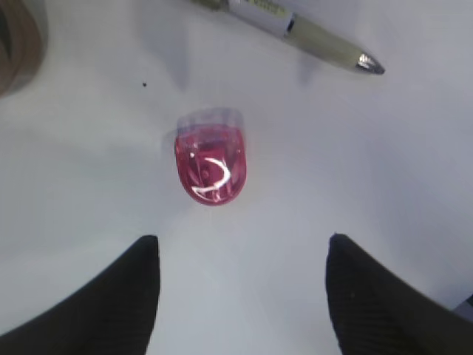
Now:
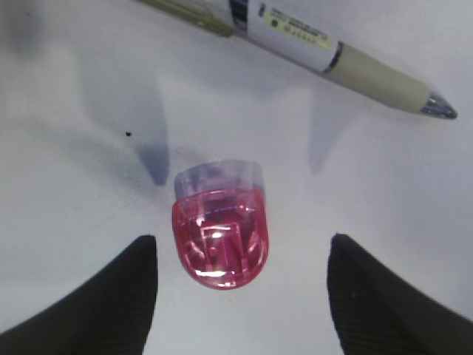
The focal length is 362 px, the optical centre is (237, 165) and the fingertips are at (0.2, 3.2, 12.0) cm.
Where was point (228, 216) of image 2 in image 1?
[216, 146]
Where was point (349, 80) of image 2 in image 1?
[302, 43]
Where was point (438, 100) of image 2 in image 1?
[368, 58]
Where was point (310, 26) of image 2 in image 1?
[273, 2]
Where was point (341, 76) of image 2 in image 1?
[296, 39]
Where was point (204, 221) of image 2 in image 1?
[198, 150]
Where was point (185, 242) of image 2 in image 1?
[185, 166]
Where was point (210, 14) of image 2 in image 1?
out of view
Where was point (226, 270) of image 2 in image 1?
[215, 189]
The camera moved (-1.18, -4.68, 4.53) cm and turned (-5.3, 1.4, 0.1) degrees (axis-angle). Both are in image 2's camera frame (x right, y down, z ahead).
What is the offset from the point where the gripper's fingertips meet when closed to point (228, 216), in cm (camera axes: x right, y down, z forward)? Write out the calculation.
In image 1: (216, 146)
Lens distortion: small
Corrected for the turn = (216, 146) rotated by (5.3, -1.4, -0.1) degrees = (207, 112)
Parallax in y = 112 - 216 = -104 px
Pixels from centre = 112 - 165 = -53 px
Depth = (focal length · move down - pixels from centre · move ahead) / parallax = (362 · (-4.68) - (-53) · 4.53) / (-104) = (-1694.16 - (-240.09)) / (-104) = -1454.07 / (-104) = 14.0 cm
Right of the camera = (x - centre x) · depth / focal length = (228 - 237) · 14.0 / 362 = -0.3 cm
Down from the camera = (y - centre y) · depth / focal length = (216 - 165) · 14.0 / 362 = 2.0 cm
Offset = (right, down, depth) - fingertips = (-0.3, 2.0, 14.0) - (0.2, 3.2, 12.0) = (-0.5, -1.2, 2.0) cm
If I closed now, would that point be between the fingertips? no
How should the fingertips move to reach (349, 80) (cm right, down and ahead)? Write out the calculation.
In image 1: (302, 43)
Lens distortion: small
Corrected for the turn = (302, 43) rotated by (5.3, -1.4, -0.1) degrees = (295, 5)
Parallax in y = 5 - 80 = -75 px
Pixels from centre = 5 - 165 = -160 px
Depth = (focal length · move down - pixels from centre · move ahead) / parallax = (362 · (-4.68) - (-160) · 4.53) / (-75) = (-1694.16 - (-724.8)) / (-75) = -969.36 / (-75) = 12.9 cm
Right of the camera = (x - centre x) · depth / focal length = (349 - 237) · 12.9 / 362 = 4.0 cm
Down from the camera = (y - centre y) · depth / focal length = (80 - 165) · 12.9 / 362 = -3.0 cm
Offset = (right, down, depth) - fingertips = (4.0, -3.0, 12.9) - (0.2, 3.2, 12.0) = (3.8, -6.2, 0.9) cm
If I closed now, would that point be between the fingertips? no
